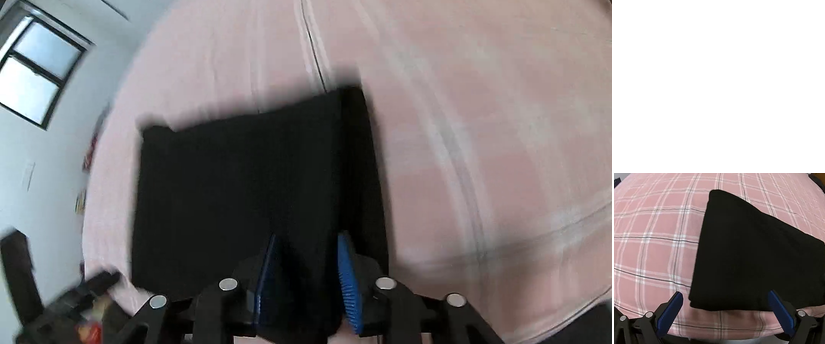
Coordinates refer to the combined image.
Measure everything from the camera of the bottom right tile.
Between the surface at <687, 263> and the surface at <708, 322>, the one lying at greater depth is the surface at <687, 263>.
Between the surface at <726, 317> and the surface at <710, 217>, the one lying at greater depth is the surface at <710, 217>.
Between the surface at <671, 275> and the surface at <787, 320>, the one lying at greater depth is the surface at <671, 275>.
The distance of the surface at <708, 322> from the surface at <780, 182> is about 62.0 cm.
